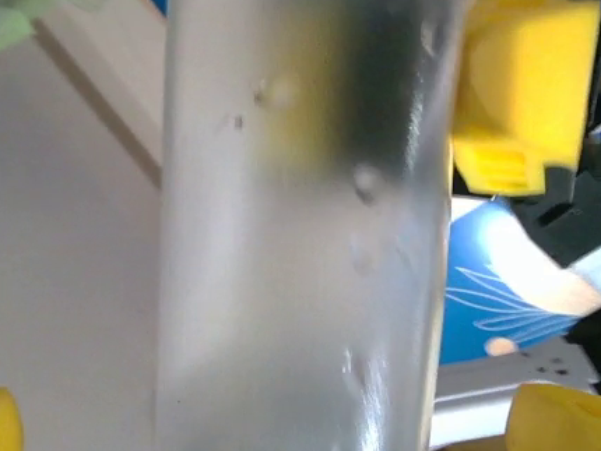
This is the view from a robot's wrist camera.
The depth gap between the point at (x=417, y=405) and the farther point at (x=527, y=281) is 23.6 inches.
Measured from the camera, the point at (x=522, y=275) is 27.5 inches away.
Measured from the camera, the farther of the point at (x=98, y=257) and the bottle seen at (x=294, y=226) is the point at (x=98, y=257).
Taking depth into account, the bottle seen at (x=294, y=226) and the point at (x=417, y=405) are 1.6 inches apart.
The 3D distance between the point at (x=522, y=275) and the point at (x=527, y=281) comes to 0.4 inches.
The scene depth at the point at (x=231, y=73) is 3.6 inches.
